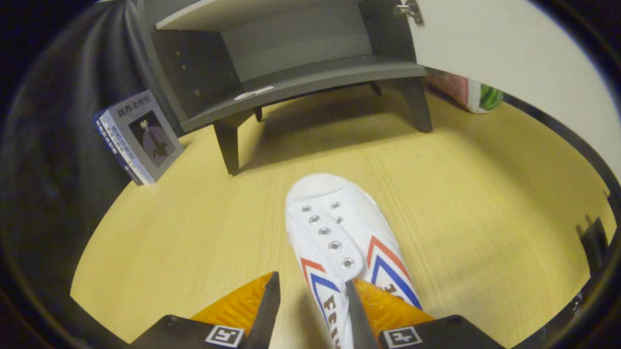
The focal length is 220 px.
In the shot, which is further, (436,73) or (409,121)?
(409,121)

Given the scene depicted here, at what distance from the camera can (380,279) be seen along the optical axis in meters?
0.125

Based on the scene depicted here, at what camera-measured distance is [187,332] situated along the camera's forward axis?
53mm

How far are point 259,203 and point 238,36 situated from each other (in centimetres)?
46.9

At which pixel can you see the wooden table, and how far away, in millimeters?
(472,209), 187 millimeters

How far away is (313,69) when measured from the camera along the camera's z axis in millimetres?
342

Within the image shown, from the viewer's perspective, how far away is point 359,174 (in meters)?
0.283

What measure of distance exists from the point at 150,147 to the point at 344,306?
56.8cm

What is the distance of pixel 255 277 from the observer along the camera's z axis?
19.5 centimetres

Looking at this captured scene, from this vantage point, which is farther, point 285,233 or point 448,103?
point 448,103

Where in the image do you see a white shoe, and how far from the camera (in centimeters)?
(347, 255), 14.0 centimeters

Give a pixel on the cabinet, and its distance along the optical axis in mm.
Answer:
(287, 43), 431 mm

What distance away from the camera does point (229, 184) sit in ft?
1.119

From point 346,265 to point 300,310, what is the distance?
0.257 ft

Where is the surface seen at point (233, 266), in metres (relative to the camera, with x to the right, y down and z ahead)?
(-0.087, 0.116, 0.211)

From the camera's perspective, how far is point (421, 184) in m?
0.239

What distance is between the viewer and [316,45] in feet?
1.435

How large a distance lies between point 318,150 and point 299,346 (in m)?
0.316

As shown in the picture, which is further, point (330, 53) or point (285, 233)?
point (330, 53)

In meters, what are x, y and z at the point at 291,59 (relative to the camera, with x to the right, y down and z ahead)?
(-0.048, -0.323, 0.460)
